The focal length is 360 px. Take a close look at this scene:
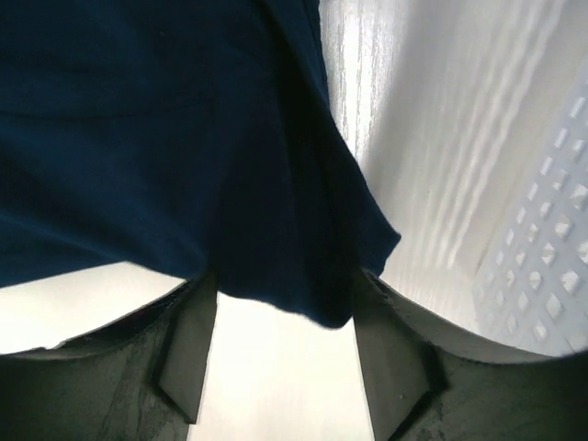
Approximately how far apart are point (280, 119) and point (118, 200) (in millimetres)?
75

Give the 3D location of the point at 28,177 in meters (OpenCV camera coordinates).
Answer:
(-0.106, -0.018, 0.142)

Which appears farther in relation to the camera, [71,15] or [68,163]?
[68,163]

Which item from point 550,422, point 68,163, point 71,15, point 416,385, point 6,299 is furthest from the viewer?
point 6,299

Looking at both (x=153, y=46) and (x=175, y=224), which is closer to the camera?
(x=153, y=46)

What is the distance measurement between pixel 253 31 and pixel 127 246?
10.3cm

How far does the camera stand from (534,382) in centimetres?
4.3

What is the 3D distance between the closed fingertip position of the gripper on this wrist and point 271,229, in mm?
19

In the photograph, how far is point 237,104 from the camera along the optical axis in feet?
0.443

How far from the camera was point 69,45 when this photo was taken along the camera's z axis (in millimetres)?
122

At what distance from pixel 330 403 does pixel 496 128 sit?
0.193 meters

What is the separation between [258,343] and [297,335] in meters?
0.022

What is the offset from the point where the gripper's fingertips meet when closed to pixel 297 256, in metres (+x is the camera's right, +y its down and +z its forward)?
(0.005, -0.006, 0.007)

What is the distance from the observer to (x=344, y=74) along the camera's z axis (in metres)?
0.133

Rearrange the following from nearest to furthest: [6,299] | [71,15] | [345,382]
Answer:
[71,15] → [6,299] → [345,382]

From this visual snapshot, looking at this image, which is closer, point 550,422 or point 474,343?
point 550,422

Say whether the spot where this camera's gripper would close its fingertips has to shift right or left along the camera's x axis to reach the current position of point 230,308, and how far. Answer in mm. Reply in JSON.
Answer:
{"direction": "left", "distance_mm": 30}

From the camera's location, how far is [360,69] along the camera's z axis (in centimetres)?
13.3

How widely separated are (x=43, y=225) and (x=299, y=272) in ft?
0.356

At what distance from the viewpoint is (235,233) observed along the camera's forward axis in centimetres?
15.8

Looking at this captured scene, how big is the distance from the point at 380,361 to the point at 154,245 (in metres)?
0.109

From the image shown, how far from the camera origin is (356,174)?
141 mm

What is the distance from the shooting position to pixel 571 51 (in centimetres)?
13.6

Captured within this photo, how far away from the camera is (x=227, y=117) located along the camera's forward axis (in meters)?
0.138

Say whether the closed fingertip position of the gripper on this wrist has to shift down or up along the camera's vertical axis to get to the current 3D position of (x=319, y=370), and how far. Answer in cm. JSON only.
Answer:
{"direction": "down", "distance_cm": 7.0}

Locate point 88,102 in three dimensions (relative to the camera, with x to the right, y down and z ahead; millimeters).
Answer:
(-76, -45, 132)

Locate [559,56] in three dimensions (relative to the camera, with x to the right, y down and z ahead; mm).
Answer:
(101, -64, 136)
